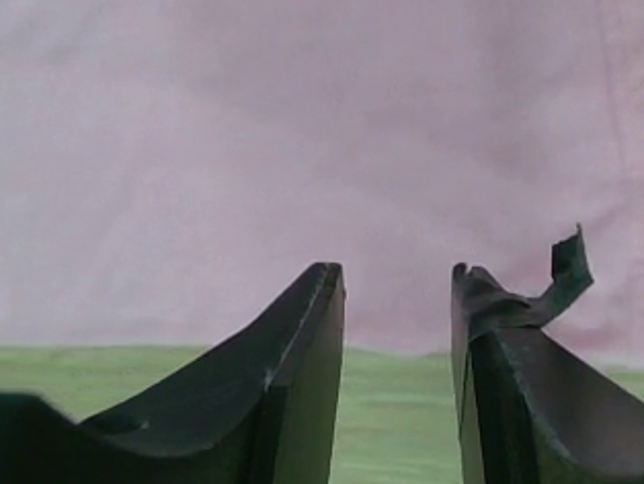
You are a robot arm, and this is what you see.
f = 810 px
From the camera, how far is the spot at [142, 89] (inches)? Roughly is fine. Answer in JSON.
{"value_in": 12}

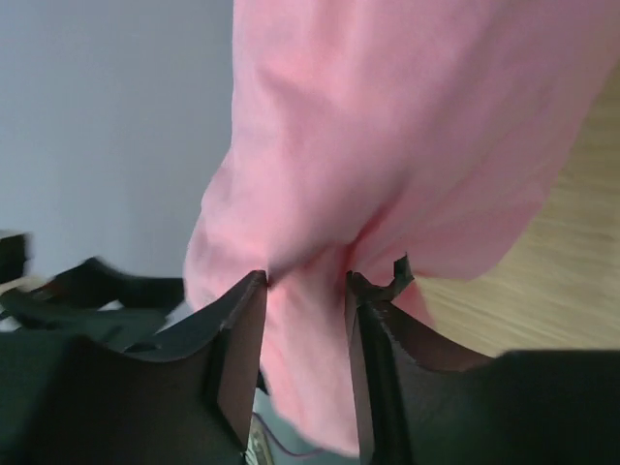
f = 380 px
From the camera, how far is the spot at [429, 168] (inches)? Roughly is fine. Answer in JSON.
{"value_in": 6}

